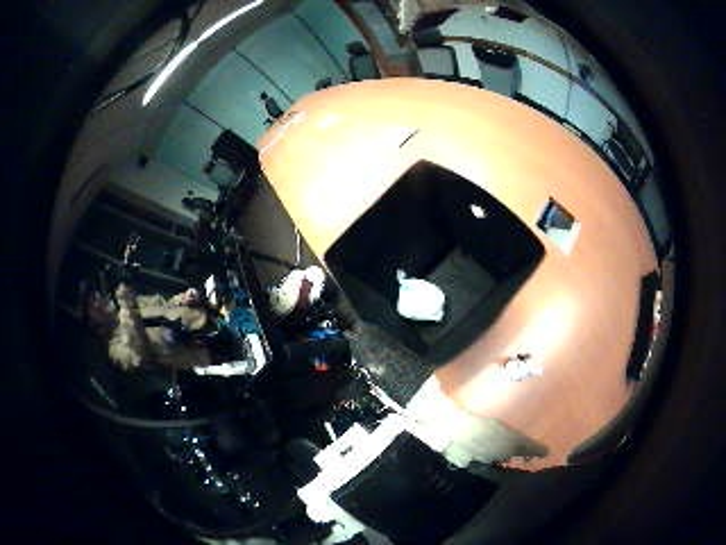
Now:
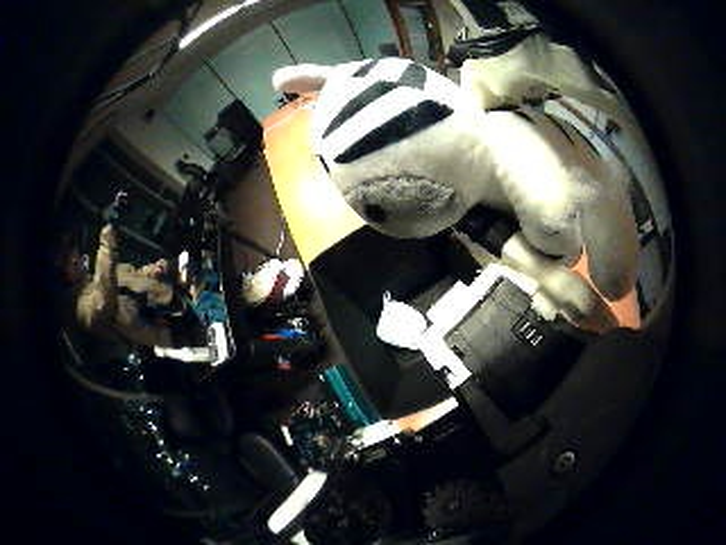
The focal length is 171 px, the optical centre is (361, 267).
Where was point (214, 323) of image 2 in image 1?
[248, 335]
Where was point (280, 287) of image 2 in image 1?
[305, 294]
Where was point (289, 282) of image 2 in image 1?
[313, 288]
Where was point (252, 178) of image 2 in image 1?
[259, 200]
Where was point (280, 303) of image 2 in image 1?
[307, 308]
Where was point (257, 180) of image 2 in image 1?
[264, 201]
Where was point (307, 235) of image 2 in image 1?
[319, 237]
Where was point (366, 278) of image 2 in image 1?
[378, 261]
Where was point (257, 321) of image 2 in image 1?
[289, 328]
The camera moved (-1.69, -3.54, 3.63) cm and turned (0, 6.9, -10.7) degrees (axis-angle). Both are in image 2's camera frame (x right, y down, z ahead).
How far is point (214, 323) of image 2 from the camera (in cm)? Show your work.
Match in image 1: (248, 335)
Lens distortion: too large to triangulate
Depth ≈ 58.2 cm
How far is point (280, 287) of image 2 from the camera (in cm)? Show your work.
Match in image 1: (305, 294)
Lens distortion: small
Without the rotation = (305, 294) rotated by (0, -6.9, 10.7) degrees = (277, 282)
Shift in y = 282 - 287 = -5 px, too small to triangulate
Depth ≈ 120.4 cm
